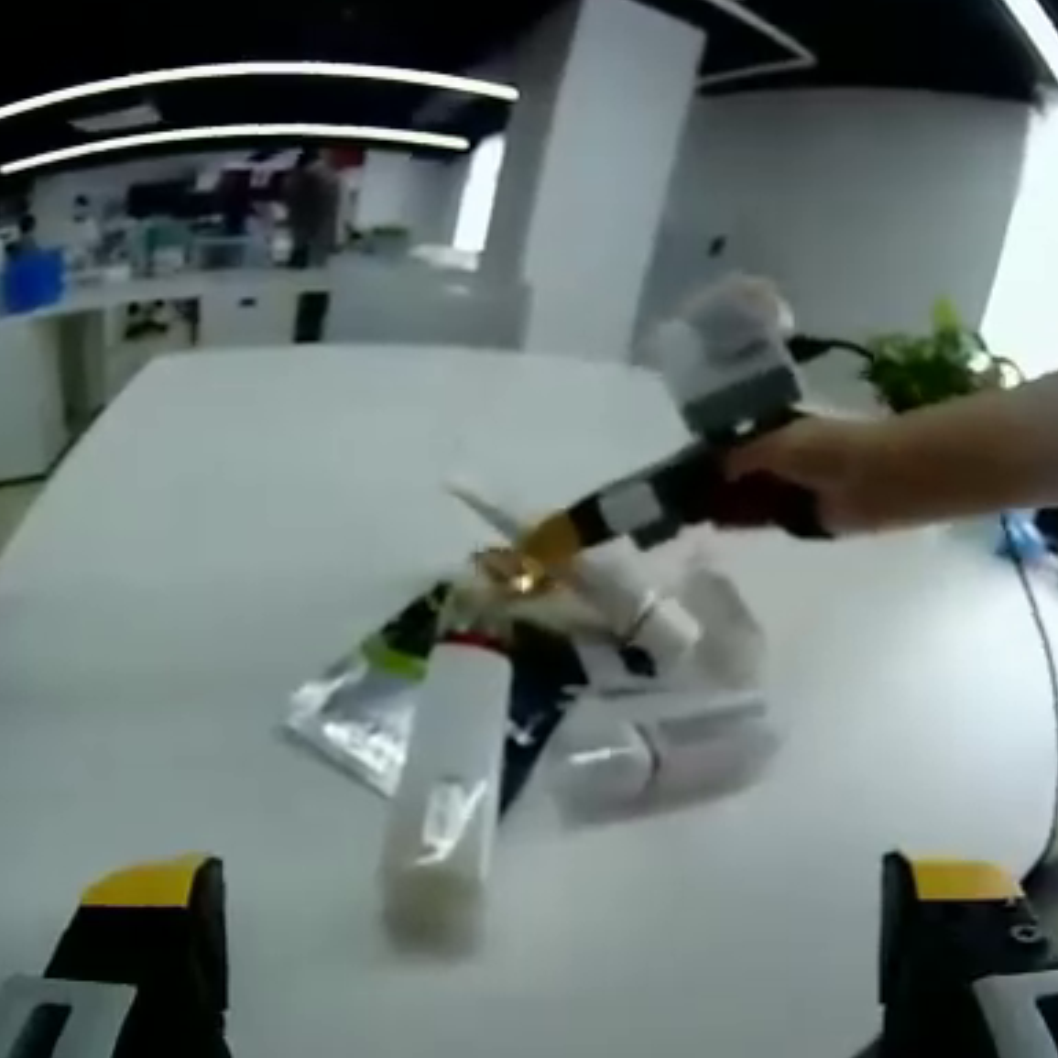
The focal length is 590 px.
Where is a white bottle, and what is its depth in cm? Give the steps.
Position in the image: (452, 787)
Edges: (399, 783), (499, 800)
Size in the image = √((499 − 399)² + (800 − 783)²) = 101 px
Physical size ≈ 3.8 cm
Distance from the camera = focal length × physical size / size in the image = 590 × 3.8 / 101 = 22.2 cm
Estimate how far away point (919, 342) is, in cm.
84.1
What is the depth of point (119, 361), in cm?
292.8
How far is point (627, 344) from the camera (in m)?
2.899
